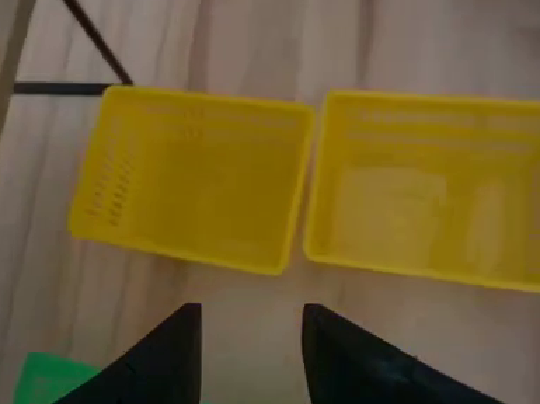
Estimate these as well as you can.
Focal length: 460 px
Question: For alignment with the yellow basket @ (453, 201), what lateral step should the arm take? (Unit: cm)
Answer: 15.3cm to the right

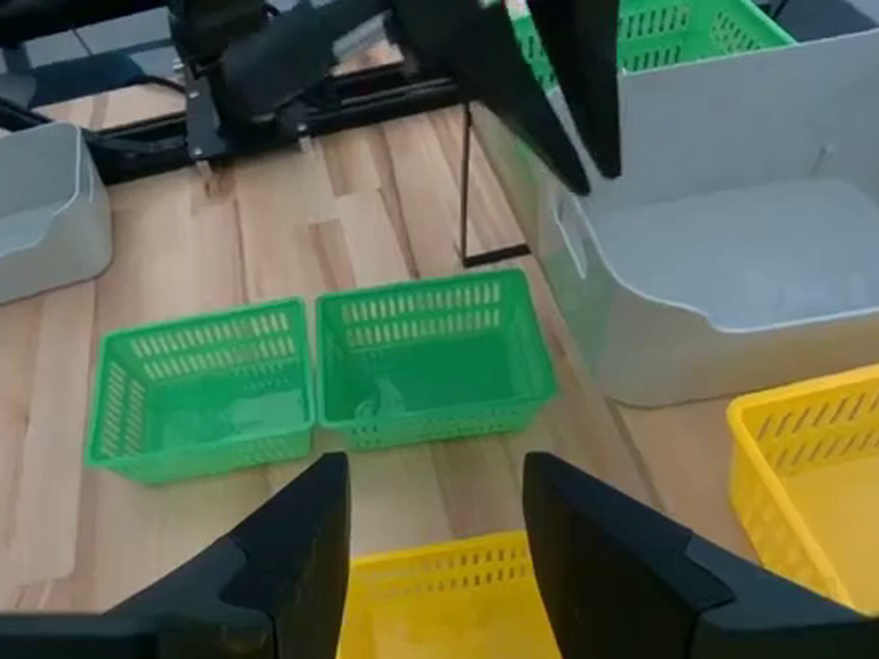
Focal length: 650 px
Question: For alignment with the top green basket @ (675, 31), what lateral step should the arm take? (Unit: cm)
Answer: 17.9cm to the right

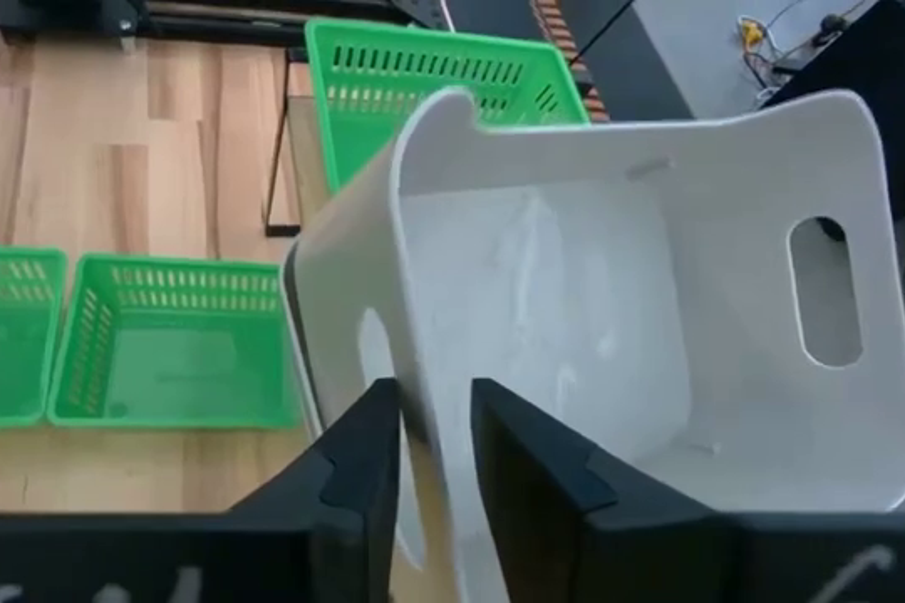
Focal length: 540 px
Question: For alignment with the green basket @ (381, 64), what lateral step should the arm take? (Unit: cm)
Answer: 1.6cm to the left

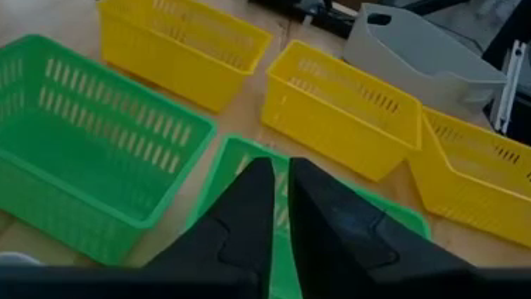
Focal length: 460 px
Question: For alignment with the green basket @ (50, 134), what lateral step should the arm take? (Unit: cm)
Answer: 15.2cm to the left

